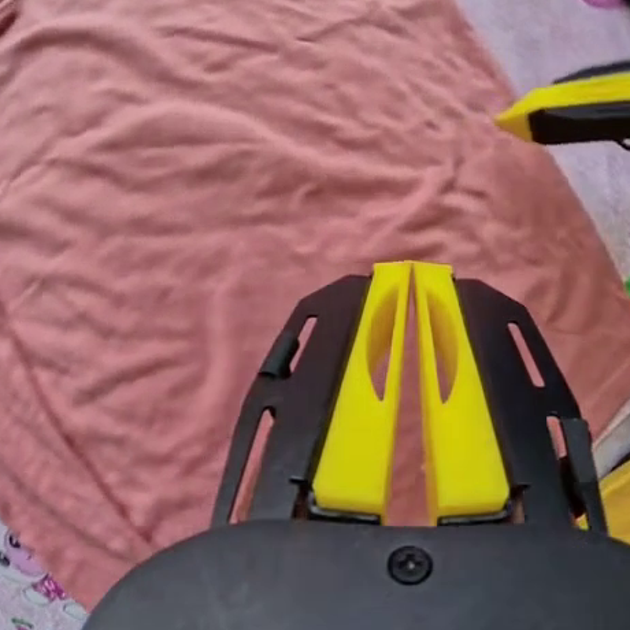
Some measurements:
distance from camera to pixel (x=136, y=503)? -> 19.5 cm.
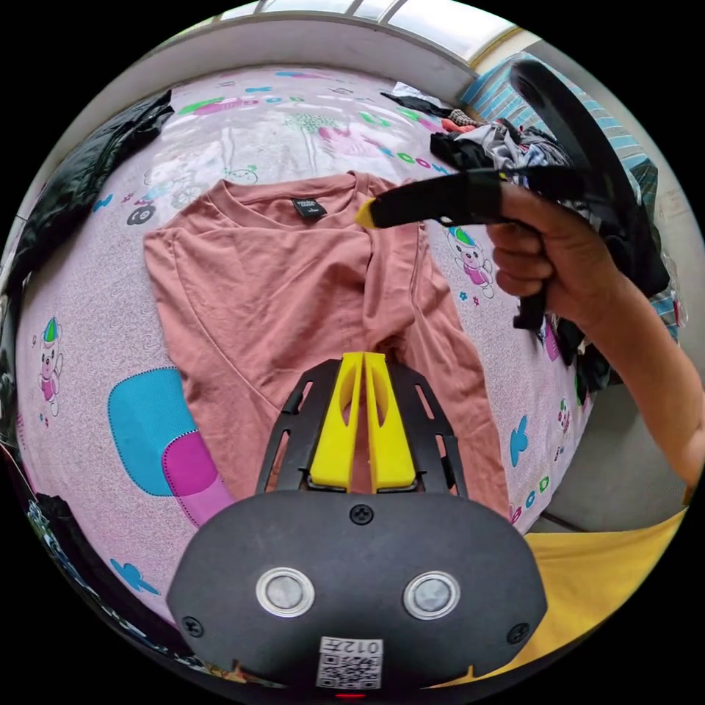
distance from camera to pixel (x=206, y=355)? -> 15.3 cm.
